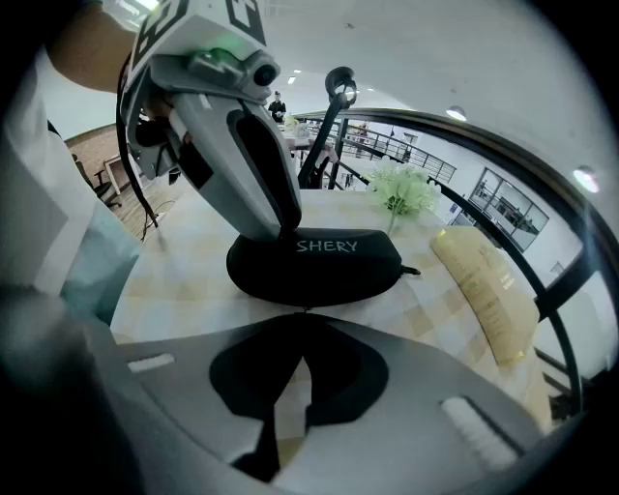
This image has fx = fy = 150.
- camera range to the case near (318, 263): 9.6 cm.
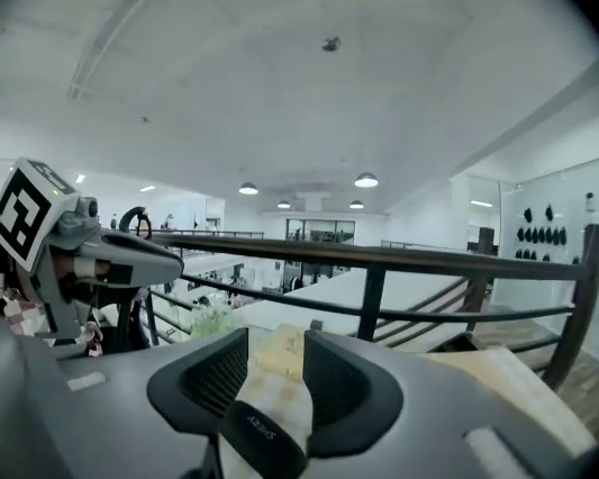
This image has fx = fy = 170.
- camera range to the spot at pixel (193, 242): 72.5 cm.
